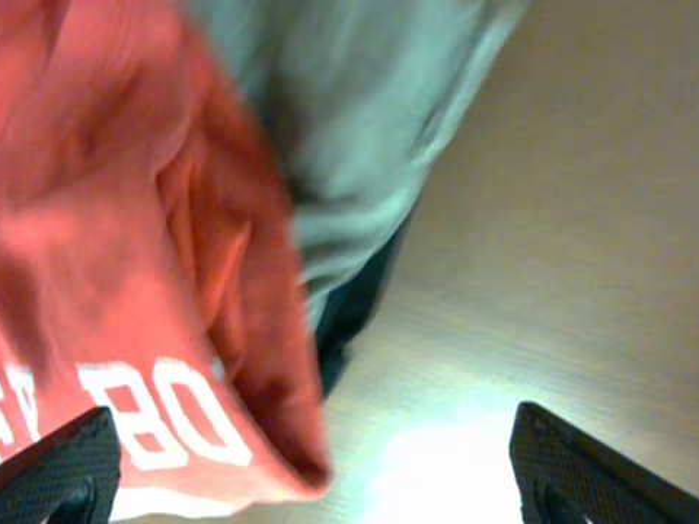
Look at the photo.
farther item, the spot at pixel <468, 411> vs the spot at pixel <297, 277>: The spot at pixel <468, 411>.
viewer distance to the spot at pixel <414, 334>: 296 millimetres.
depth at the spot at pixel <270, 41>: 196 millimetres.
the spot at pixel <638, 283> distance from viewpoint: 316 millimetres.
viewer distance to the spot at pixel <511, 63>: 270 millimetres.
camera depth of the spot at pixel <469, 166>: 279 millimetres.
